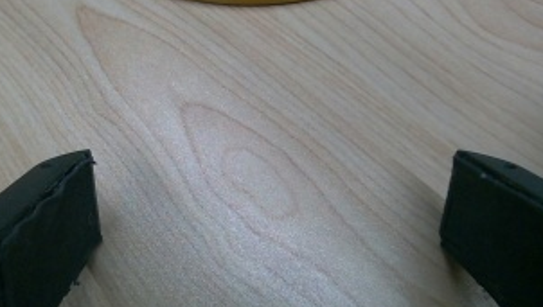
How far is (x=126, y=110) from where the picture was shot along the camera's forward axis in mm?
114

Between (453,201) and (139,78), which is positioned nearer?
(453,201)

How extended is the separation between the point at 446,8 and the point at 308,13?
48mm

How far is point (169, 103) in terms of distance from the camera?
0.116 metres

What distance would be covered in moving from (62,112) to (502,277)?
11.6cm

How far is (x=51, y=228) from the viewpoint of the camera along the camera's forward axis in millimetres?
65

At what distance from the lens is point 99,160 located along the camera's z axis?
0.106 metres

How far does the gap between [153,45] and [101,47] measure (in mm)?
17

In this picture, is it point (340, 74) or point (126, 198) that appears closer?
point (126, 198)

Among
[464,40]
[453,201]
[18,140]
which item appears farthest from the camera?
[464,40]

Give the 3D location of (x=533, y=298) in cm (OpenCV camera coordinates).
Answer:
(4.3, 2.4, 6.9)

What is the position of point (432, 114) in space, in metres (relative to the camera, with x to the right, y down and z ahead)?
(0.047, -0.012, 0.120)

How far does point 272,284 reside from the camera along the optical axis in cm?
9.5

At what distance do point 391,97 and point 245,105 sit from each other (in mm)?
44

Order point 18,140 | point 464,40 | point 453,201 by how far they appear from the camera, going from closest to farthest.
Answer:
point 453,201, point 18,140, point 464,40

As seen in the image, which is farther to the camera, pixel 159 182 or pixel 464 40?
pixel 464 40

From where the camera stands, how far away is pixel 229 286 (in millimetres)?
94

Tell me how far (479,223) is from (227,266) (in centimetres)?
5.5

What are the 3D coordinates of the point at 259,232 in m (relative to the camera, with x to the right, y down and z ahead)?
(-0.003, 0.020, 0.100)

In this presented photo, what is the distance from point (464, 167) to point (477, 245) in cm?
1.5

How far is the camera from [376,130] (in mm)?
116

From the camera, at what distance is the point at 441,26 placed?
136 millimetres

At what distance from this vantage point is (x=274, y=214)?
4.05 inches
